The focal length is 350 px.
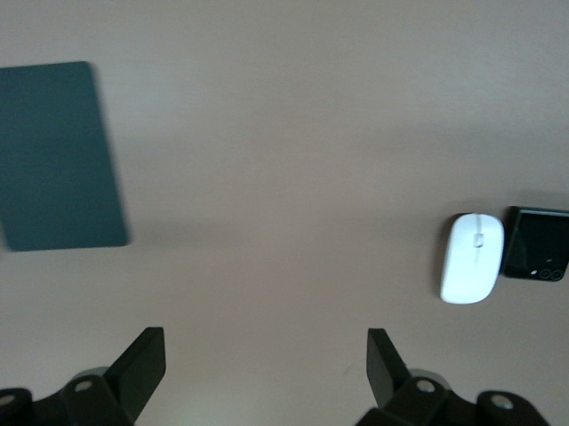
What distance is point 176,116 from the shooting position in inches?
14.61

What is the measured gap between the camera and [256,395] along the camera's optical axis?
0.474 m

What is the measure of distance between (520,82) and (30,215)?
0.566 metres

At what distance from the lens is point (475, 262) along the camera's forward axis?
385 millimetres

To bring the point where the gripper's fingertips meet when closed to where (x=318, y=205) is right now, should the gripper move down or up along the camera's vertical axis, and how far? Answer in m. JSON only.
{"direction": "up", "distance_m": 0.075}

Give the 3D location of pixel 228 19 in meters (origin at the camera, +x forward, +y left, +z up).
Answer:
(0.343, 0.059, 0.198)

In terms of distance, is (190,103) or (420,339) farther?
(420,339)

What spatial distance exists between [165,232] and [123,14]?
0.764 ft

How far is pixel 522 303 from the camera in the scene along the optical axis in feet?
1.387

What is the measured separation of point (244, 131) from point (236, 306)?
216 mm

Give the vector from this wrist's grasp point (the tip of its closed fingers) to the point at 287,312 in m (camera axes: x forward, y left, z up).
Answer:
(0.271, -0.011, -0.059)

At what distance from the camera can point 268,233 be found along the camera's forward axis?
0.406m

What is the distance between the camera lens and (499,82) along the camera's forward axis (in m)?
0.352

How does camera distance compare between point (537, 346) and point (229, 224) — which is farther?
point (537, 346)

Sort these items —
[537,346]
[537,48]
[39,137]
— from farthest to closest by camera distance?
[537,346]
[39,137]
[537,48]

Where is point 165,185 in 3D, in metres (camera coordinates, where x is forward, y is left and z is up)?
(0.393, 0.139, 0.035)

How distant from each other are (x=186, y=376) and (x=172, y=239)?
0.201 metres

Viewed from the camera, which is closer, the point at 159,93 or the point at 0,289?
the point at 159,93

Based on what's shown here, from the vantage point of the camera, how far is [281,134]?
0.373 meters

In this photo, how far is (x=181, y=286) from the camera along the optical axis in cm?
42.9

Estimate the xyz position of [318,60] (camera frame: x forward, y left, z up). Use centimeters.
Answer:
(35.1, -3.2, 16.0)

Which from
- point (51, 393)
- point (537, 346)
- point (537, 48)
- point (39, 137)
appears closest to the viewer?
point (537, 48)

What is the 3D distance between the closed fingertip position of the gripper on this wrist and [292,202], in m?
0.244

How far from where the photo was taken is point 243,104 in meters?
0.365

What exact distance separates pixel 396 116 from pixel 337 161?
77mm

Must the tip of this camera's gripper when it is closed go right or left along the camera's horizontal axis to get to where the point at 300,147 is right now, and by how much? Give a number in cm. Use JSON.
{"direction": "right", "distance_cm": 2.4}

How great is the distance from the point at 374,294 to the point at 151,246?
278 millimetres
